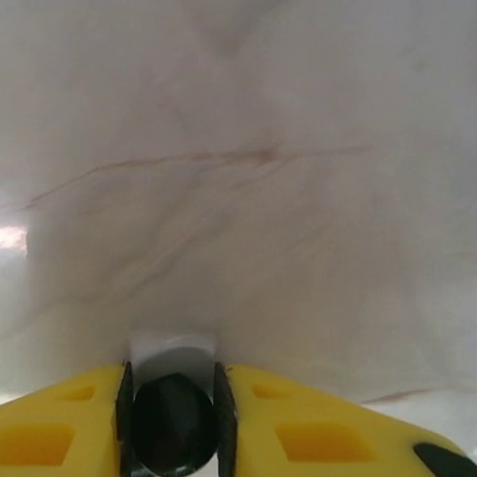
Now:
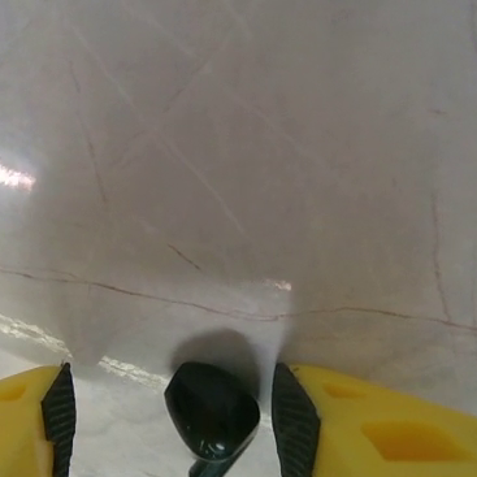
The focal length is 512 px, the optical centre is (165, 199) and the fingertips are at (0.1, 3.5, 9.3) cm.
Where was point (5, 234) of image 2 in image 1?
out of view
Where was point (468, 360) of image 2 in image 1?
[238, 196]
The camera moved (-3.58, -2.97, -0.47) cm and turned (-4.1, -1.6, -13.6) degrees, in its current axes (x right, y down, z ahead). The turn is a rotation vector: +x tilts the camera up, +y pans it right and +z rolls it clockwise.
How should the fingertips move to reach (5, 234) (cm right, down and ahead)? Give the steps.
Match in image 1: out of view, so can't triangulate
Depth by eye ≈ 8.6 cm
Right of the camera = (x - centre x) * depth / focal length = (5 - 165) * 8.6 / 512 = -2.7 cm
Down from the camera = (y - centre y) * depth / focal length = (234 - 199) * 8.6 / 512 = 0.6 cm
From the fingertips = (right, down, depth) - fingertips = (-2.7, 0.6, 8.6) - (0.1, 3.5, 9.3) = (-2.8, -2.9, -0.7) cm
Is that point where the fingertips would close? no
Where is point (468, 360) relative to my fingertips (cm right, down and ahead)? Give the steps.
Match in image 1: (238, 196)
Lens distortion: small
Corrected for the turn = (238, 196) rotated by (4.1, 1.6, 13.6) degrees = (256, 179)
Parallax in x = 256 - 468 = -212 px
Pixels from centre = 256 - 165 = 91 px
Depth = (focal length * move right - pixels from centre * move ahead) / parallax = (512 * (-3.58) - 91 * (-0.47)) / (-212) = (-1832.96 - (-42.77)) / (-212) = -1790.19 / (-212) = 8.4 cm
Right of the camera = (x - centre x) * depth / focal length = (468 - 165) * 8.4 / 512 = 5.0 cm
Down from the camera = (y - centre y) * depth / focal length = (360 - 199) * 8.4 / 512 = 2.6 cm
From the fingertips = (right, down, depth) - fingertips = (5.0, 2.6, 8.4) - (0.1, 3.5, 9.3) = (4.9, -0.9, -0.9) cm
Is that point where the fingertips would close? maybe
